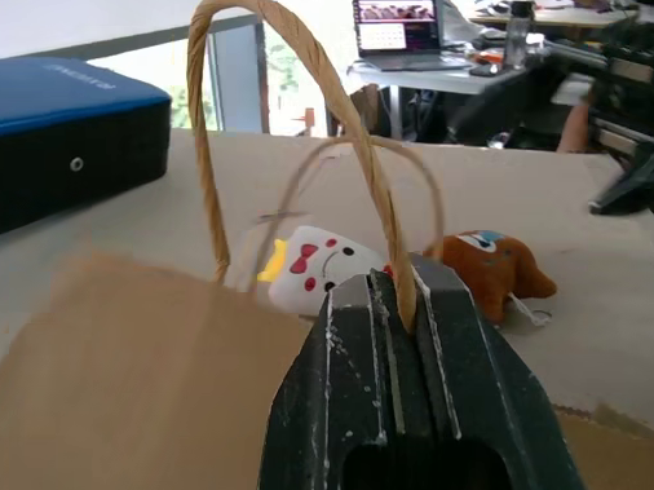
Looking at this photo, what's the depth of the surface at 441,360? ~0.063 meters.
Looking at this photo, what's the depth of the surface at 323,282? ~0.360 meters.
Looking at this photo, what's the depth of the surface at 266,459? ~0.058 meters.
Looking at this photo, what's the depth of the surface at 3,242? ~0.477 meters.
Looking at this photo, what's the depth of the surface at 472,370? ~0.062 meters.
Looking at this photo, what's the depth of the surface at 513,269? ~0.364 meters.
